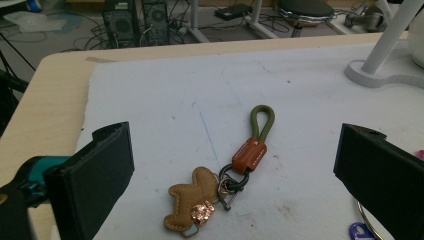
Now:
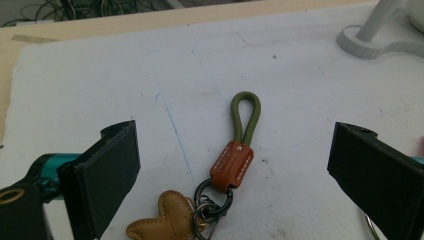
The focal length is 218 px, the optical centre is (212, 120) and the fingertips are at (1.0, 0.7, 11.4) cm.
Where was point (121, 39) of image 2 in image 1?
[165, 62]
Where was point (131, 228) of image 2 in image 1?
[172, 189]
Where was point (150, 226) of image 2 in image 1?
[186, 189]
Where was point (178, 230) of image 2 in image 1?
[206, 194]
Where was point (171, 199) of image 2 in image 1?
[202, 173]
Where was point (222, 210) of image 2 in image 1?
[240, 185]
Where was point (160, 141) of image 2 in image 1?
[194, 135]
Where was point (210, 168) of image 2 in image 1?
[232, 156]
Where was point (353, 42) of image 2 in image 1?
[358, 73]
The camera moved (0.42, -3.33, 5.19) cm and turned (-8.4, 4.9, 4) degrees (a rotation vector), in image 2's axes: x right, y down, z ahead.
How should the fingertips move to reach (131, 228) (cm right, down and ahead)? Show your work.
In image 1: (172, 189)
Lens distortion: small
Without the rotation = (172, 189) rotated by (8.4, -4.9, -4) degrees = (158, 159)
Disparity in y = 159 - 228 = -69 px
Pixels from centre = 159 - 120 = 39 px
Depth = (focal length * move down - pixels from centre * move ahead) / disparity = (218 * (-3.33) - 39 * 5.19) / (-69) = (-725.94 - 202.41) / (-69) = -928.35 / (-69) = 13.5 cm
Right of the camera = (x - centre x) * depth / focal length = (131 - 212) * 13.5 / 218 = -5.0 cm
Down from the camera = (y - centre y) * depth / focal length = (228 - 120) * 13.5 / 218 = 6.7 cm
Offset = (right, down, depth) - fingertips = (-5.0, 6.7, 13.5) - (1.0, 0.7, 11.4) = (-6.0, 6.0, 2.1) cm
Is that point where the fingertips would close? no
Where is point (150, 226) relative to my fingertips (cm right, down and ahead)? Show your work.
In image 1: (186, 189)
Lens distortion: small
Without the rotation = (186, 189) rotated by (8.4, -4.9, -4) degrees = (172, 158)
Disparity in y = 158 - 226 = -68 px
Pixels from centre = 158 - 120 = 38 px
Depth = (focal length * move down - pixels from centre * move ahead) / disparity = (218 * (-3.33) - 38 * 5.19) / (-68) = (-725.94 - 197.22) / (-68) = -923.16 / (-68) = 13.6 cm
Right of the camera = (x - centre x) * depth / focal length = (150 - 212) * 13.6 / 218 = -3.9 cm
Down from the camera = (y - centre y) * depth / focal length = (226 - 120) * 13.6 / 218 = 6.6 cm
Offset = (right, down, depth) - fingertips = (-3.9, 6.6, 13.6) - (1.0, 0.7, 11.4) = (-4.9, 5.9, 2.2) cm
Is that point where the fingertips would close? no
